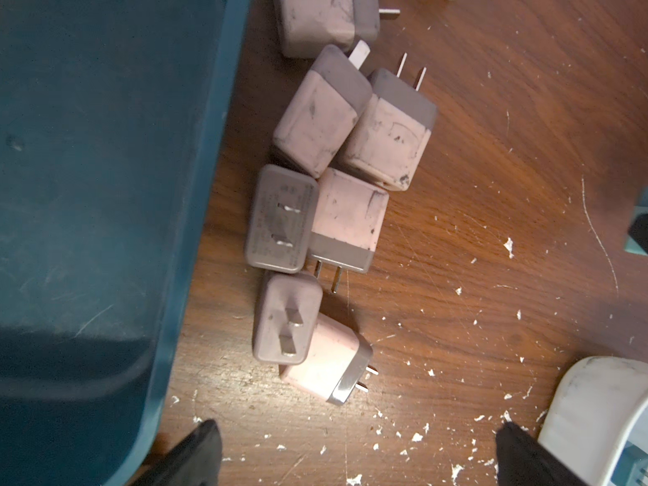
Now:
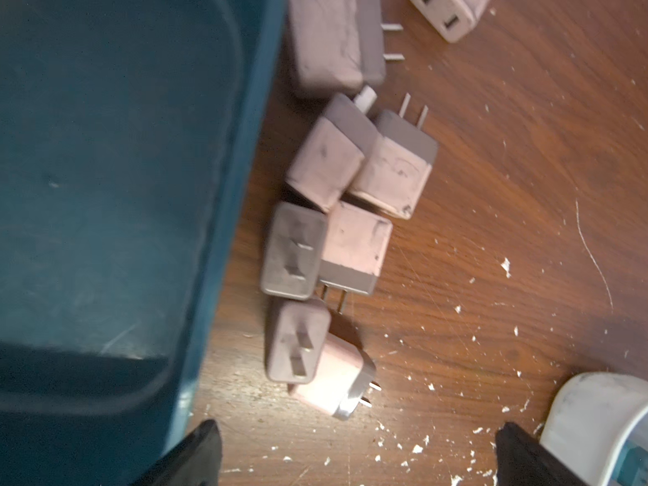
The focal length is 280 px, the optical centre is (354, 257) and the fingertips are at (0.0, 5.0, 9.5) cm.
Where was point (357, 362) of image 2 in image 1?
[353, 344]
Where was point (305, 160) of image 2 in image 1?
[292, 118]
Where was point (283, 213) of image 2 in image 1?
[268, 176]
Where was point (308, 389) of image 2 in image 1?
[301, 373]
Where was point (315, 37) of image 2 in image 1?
out of view
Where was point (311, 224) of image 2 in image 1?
[300, 189]
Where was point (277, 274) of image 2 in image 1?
[263, 243]
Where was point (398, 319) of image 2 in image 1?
[396, 301]
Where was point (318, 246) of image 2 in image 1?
[308, 215]
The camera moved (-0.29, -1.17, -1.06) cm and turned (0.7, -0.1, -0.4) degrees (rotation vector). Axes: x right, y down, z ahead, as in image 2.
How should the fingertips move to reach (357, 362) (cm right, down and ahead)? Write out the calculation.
Match in image 1: (353, 344)
Lens distortion: small, but non-square pixels can throw off triangulation
Depth by eye ≈ 17.7 cm
Right of the camera ≈ 0.2 cm
Down from the camera ≈ 6.2 cm
From the fingertips = (right, down, depth) − fingertips = (0.2, 6.2, 17.7) − (0.0, 5.0, 9.5) = (0.2, 1.2, 8.2) cm
Between the fingers? no
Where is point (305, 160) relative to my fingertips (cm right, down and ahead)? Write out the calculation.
Match in image 1: (292, 118)
Lens distortion: small
With the camera's turn undone = (292, 118) rotated by (-0.7, 0.1, 0.4) degrees = (294, 122)
Shift in y = 122 − 160 = -38 px
Pixels from centre = 122 − 257 = -135 px
Depth = (focal length × move down − pixels from centre × move ahead) ÷ shift = (280 × (-1.17) − (-135) × (-1.06)) ÷ (-38) = (-327.6 − 143.1) ÷ (-38) = -470.7 ÷ (-38) = 12.4 cm
Right of the camera ≈ -2.2 cm
Down from the camera ≈ -4.0 cm
From the fingertips = (right, down, depth) − fingertips = (-2.2, -4.0, 12.4) − (0.0, 5.0, 9.5) = (-2.2, -9.0, 2.9) cm
Between the fingers? no
